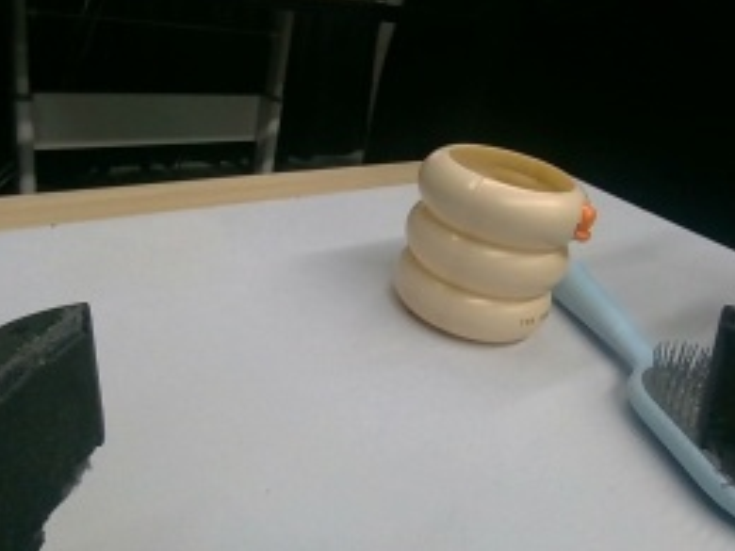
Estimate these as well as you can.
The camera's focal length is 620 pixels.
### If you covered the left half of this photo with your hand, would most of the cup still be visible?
yes

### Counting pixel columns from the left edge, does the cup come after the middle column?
yes

